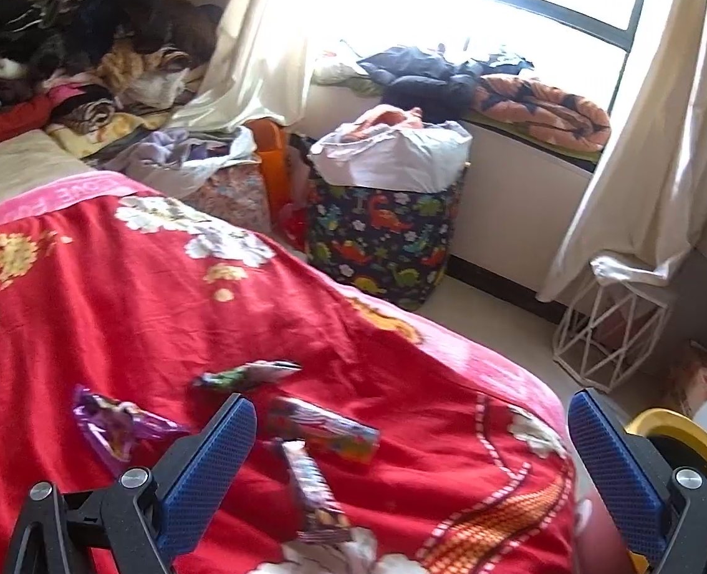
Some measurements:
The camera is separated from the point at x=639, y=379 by 118.4 centimeters.
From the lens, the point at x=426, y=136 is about 111.2 centimeters away.
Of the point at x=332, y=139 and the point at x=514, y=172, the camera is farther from the point at x=514, y=172.
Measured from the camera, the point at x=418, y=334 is 40.4 centimeters away.
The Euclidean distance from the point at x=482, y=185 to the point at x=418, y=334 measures 117.7 centimeters.
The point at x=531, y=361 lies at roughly 123.5 centimeters from the camera.
